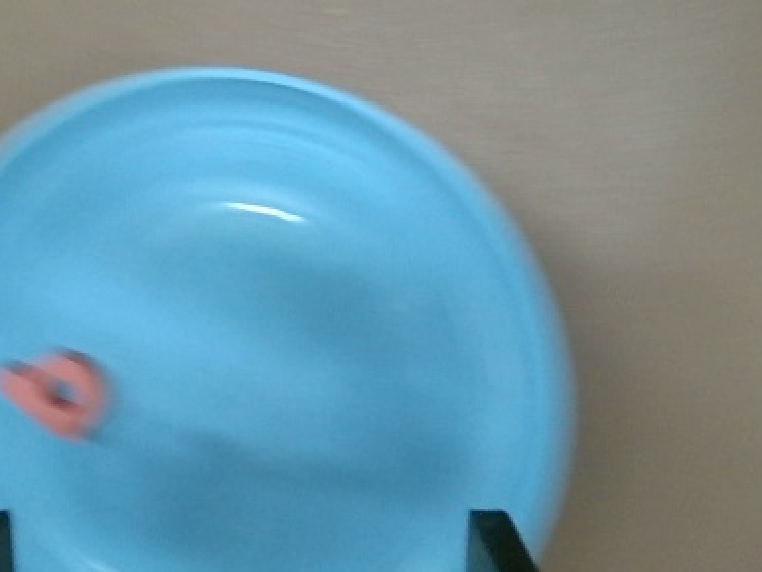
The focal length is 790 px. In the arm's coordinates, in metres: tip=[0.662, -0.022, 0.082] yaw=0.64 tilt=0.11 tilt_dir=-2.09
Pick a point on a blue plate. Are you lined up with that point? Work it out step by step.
Blue plate: pixel (309, 307)
Where the gripper would land: (287, 393)
Error right in the picture ≈ 0.007 m
Error up in the picture ≈ 0.028 m
Picture right, in the arm's axes = (cos(yaw), sin(yaw)) = (cos(0.64), sin(0.64)) = (0.802, 0.597)
Picture up, in the arm's axes = (-sin(yaw), cos(yaw)) = (-0.597, 0.802)
Move = error right × picture right + error up × picture up = 0.007 × (0.802, 0.597) + 0.028 × (-0.597, 0.802) = (-0.011, 0.027) m
Goal = tip + move = (0.662, -0.022) + (-0.011, 0.027) = (0.651, 0.005) m
Length of the move = √((-0.011)² + 0.027²) = 0.029 m
Lined up (within 0.02 m)? 0.029 ≥ 0.02, so no
